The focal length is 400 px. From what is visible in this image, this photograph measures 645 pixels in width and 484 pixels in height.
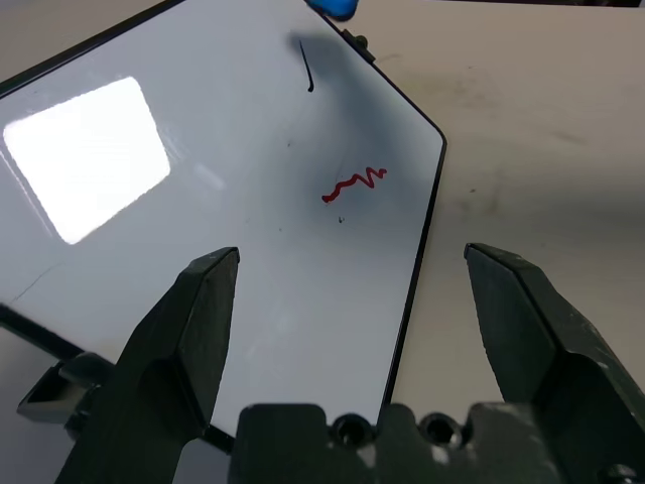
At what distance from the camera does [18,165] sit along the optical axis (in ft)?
0.46

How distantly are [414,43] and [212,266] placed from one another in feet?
1.70

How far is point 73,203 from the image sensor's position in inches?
5.73

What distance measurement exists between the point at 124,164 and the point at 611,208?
0.30 meters

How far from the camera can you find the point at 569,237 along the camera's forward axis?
25.7 centimetres

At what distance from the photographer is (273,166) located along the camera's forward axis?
0.21m

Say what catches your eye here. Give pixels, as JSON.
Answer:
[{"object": "eraser", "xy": [333, 7]}]

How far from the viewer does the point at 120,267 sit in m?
0.14

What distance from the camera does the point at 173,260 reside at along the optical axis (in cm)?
15.8

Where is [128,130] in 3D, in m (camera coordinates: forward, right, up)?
(0.172, -0.085, 0.050)

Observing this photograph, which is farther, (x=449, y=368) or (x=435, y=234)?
(x=435, y=234)

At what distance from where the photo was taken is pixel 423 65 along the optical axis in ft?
1.54

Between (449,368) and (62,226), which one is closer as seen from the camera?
(62,226)

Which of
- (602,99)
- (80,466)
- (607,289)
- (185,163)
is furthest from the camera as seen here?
(602,99)

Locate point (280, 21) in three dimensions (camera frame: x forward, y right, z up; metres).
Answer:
(0.277, -0.030, 0.156)

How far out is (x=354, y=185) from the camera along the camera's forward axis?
9.62 inches

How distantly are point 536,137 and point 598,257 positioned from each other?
143 mm

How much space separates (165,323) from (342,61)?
0.27 metres
